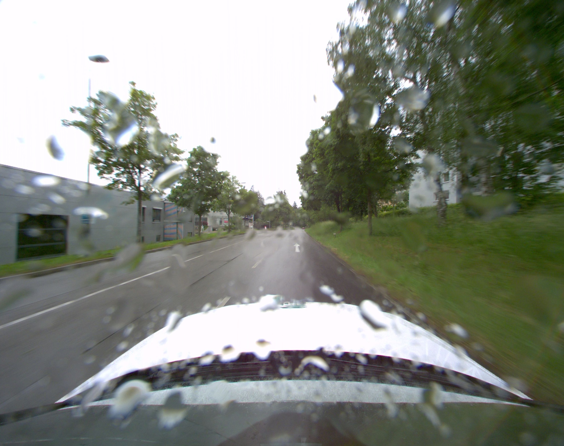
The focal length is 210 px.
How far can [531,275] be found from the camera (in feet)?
14.9

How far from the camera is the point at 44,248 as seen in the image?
17393 mm

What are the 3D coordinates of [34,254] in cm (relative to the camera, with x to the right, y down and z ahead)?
(-1827, 231, 1534)

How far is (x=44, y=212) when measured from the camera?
14.3 meters

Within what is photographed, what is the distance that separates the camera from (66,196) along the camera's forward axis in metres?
15.6

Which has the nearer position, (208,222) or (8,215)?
(8,215)

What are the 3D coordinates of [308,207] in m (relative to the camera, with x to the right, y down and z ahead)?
(3.66, -2.24, 33.80)

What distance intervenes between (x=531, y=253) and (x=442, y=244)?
116 inches

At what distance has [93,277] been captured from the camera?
6025 mm

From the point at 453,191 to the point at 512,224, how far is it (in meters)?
7.78

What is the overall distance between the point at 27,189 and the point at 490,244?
2335 cm

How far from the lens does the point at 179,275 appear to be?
20.5 ft

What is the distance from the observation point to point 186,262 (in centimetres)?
833

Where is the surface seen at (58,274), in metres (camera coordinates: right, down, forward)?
(-7.14, 1.62, 6.62)

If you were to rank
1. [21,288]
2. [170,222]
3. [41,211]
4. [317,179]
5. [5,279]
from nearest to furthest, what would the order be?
[21,288]
[5,279]
[41,211]
[317,179]
[170,222]

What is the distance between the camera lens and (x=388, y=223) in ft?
45.7

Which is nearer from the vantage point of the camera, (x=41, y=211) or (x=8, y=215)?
(x=8, y=215)

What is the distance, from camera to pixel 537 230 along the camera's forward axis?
15.8 ft

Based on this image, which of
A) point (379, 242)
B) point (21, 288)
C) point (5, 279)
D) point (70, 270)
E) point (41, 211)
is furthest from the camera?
point (41, 211)

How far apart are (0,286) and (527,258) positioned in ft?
42.6

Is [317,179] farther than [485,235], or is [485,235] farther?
[317,179]

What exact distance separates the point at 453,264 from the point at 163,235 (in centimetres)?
3371

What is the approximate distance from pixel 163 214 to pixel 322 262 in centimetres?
2989
